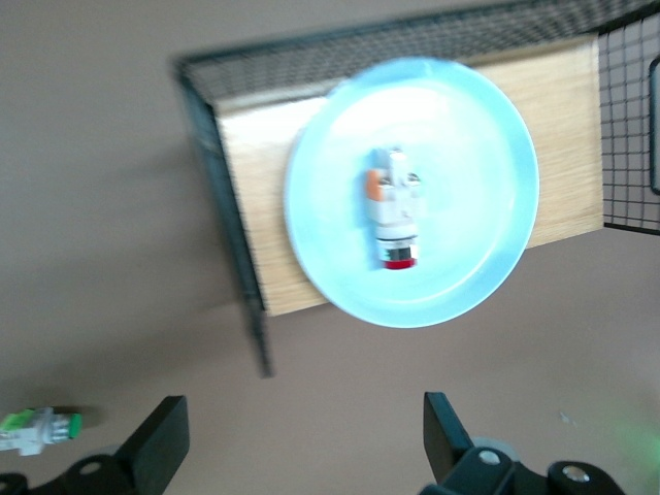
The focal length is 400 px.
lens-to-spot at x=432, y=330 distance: 50.2 cm.
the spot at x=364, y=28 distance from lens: 17.8 cm.
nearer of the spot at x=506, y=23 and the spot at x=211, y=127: The spot at x=506, y=23.
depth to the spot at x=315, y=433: 50.0 cm.
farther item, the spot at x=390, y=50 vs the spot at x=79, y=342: The spot at x=79, y=342.
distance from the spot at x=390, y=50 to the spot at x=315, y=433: 44.3 cm.
